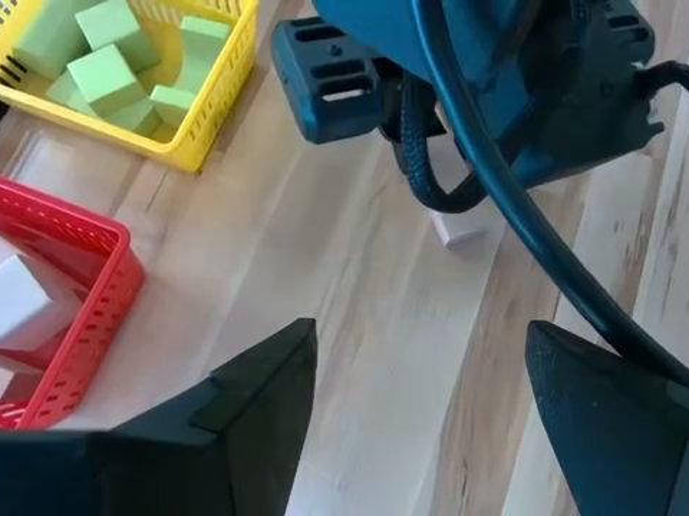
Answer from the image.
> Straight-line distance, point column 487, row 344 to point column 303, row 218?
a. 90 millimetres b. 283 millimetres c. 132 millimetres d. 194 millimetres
c.
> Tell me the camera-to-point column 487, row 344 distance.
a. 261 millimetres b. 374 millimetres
a.
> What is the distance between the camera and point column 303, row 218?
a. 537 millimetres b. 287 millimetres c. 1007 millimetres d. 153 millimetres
b.
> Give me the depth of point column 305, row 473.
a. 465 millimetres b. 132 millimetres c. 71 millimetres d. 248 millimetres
d.
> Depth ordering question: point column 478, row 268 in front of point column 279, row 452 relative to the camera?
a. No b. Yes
a.
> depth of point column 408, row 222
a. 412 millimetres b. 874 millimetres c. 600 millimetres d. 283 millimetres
d.
